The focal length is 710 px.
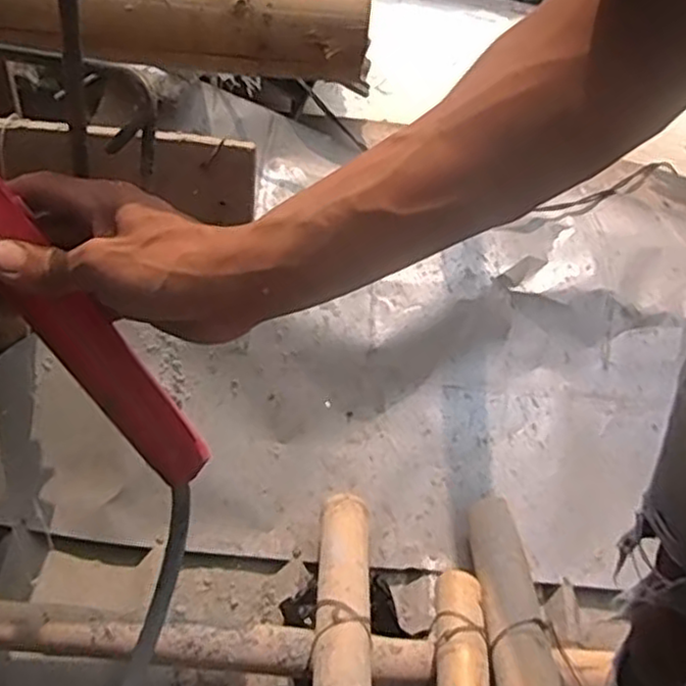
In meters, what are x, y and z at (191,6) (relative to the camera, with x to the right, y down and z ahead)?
(-0.136, -0.301, 0.604)

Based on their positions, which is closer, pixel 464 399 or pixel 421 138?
pixel 421 138

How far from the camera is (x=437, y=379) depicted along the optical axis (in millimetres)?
1500

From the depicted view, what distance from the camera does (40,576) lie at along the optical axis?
1.308m

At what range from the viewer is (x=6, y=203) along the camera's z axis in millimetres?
332

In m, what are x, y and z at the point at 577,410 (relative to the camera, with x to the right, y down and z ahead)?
(0.489, 0.137, 1.528)

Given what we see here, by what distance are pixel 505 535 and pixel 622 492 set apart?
33.8 cm

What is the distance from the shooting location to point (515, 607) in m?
1.210

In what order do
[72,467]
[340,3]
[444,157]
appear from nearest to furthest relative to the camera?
[444,157]
[340,3]
[72,467]

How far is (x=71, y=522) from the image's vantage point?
1.350 meters

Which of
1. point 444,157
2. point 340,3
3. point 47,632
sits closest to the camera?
point 444,157

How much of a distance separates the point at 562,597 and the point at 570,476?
22.9 centimetres

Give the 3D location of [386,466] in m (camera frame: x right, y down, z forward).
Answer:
(0.085, 0.241, 1.461)

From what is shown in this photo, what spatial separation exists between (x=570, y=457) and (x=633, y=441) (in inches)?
5.71

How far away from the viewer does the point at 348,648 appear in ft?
3.608

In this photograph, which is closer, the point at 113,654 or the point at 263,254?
the point at 263,254

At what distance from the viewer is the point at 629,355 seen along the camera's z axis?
1.540m

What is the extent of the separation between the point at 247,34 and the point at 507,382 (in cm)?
106.5

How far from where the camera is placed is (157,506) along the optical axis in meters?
1.339

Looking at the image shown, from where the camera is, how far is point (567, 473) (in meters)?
1.503

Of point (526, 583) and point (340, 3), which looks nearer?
point (340, 3)

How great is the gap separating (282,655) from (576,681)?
0.481 m

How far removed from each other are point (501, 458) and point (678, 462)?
3.149 ft
